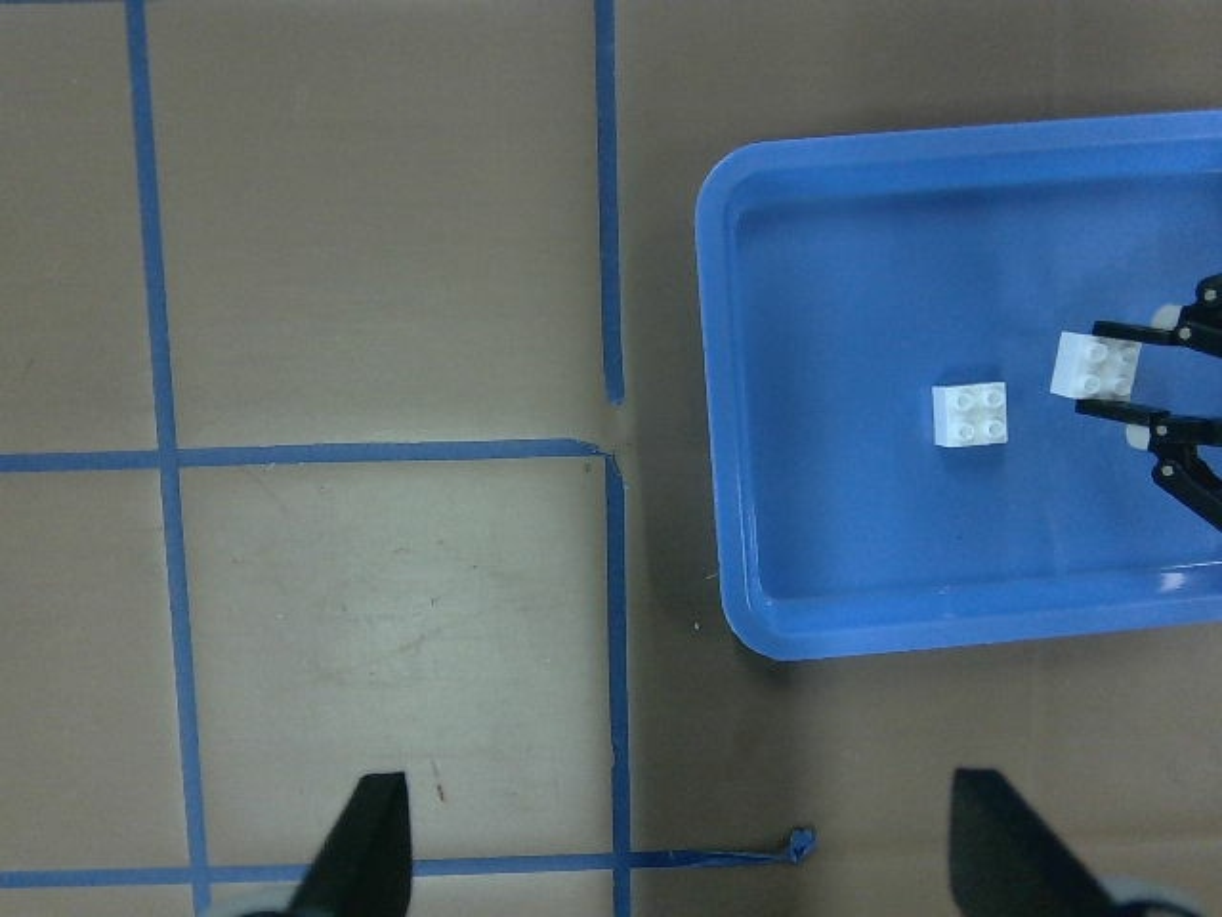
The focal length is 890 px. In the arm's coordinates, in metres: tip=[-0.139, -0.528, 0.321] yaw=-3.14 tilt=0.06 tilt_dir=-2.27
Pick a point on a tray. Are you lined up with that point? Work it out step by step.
Tray: pixel (860, 285)
Where the gripper would land: (620, 526)
Error right in the picture ≈ 0.131 m
Error up in the picture ≈ 0.128 m
Picture right, in the arm's axes = (cos(yaw), sin(yaw)) = (cos(-3.14), sin(-3.14)) = (-1.000, -0.002)
Picture up, in the arm's axes = (-sin(yaw), cos(yaw)) = (0.002, -1.000)
Move = error right × picture right + error up × picture up = 0.131 × (-1.000, -0.002) + 0.128 × (0.002, -1.000) = (-0.131, -0.128) m
Goal = tip + move = (-0.139, -0.528) + (-0.131, -0.128) = (-0.270, -0.656) m
Length of the move = √((-0.131)² + (-0.128)²) = 0.183 m
Lined up (within 0.02 m)? 0.183 ≥ 0.02, so no
